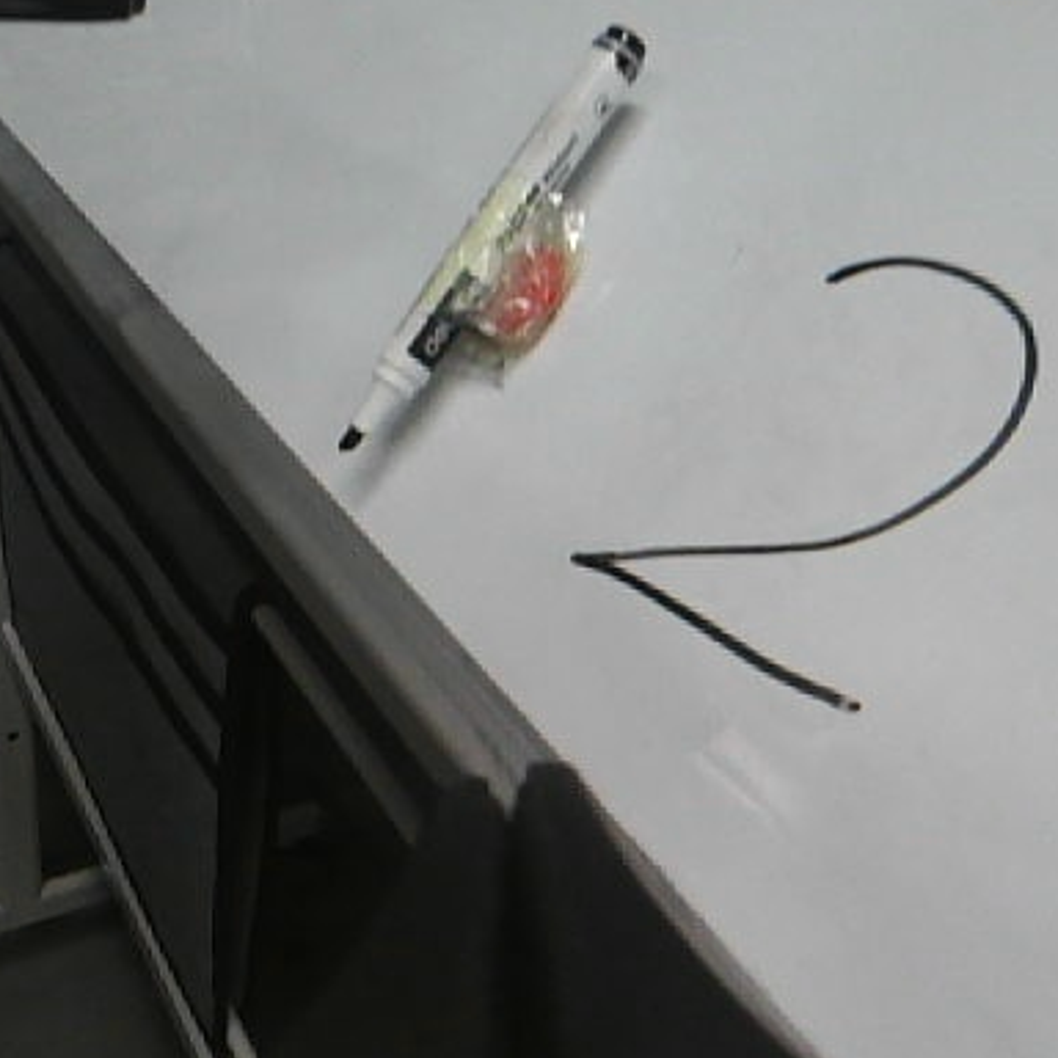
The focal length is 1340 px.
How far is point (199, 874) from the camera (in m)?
0.650
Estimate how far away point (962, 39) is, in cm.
32.7
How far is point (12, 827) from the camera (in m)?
1.207
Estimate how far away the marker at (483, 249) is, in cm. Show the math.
True size ≈ 13.6 cm
Endpoints: (344, 451), (632, 34)
Apparent size = √((632 − 344)² + (451 − 34)²) = 507 px
Depth = focal length × true size ÷ apparent size = 1340 × 13.6 ÷ 507 = 35.9 cm
